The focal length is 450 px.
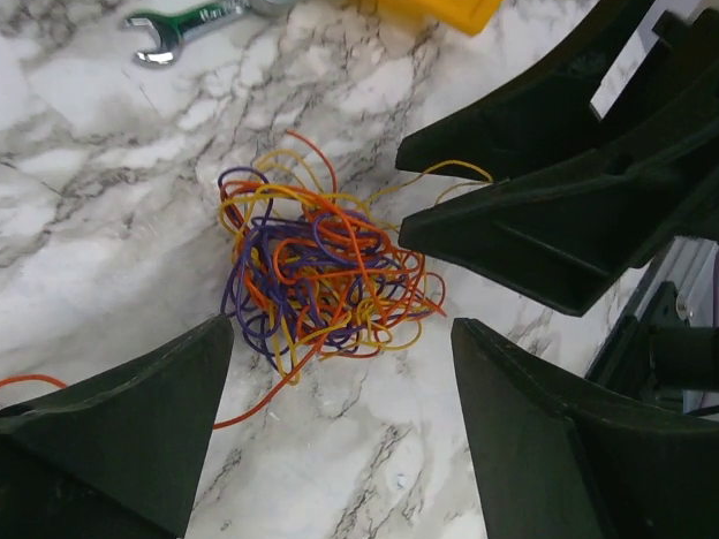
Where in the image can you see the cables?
(320, 270)

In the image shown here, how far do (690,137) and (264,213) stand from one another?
0.177 meters

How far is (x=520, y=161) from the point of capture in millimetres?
226

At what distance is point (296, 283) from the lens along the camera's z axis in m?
0.201

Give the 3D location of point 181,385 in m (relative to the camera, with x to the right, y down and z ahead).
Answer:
(-0.042, 0.027, 0.106)

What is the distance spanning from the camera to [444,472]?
0.284m

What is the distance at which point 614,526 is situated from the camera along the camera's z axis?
61 millimetres

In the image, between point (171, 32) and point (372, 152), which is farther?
point (372, 152)

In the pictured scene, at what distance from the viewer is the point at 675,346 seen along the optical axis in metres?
0.425

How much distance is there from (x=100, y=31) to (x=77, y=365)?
14.4 centimetres

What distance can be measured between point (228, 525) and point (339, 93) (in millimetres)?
237

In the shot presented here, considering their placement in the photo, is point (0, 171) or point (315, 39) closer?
point (0, 171)

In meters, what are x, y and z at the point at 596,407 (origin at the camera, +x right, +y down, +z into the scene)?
(0.041, 0.024, 0.076)

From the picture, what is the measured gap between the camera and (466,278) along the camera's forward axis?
317mm

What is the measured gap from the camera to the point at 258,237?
19.8cm

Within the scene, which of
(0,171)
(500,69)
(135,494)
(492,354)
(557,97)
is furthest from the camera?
(500,69)

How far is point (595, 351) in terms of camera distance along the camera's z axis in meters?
0.406

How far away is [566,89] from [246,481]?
0.233 meters
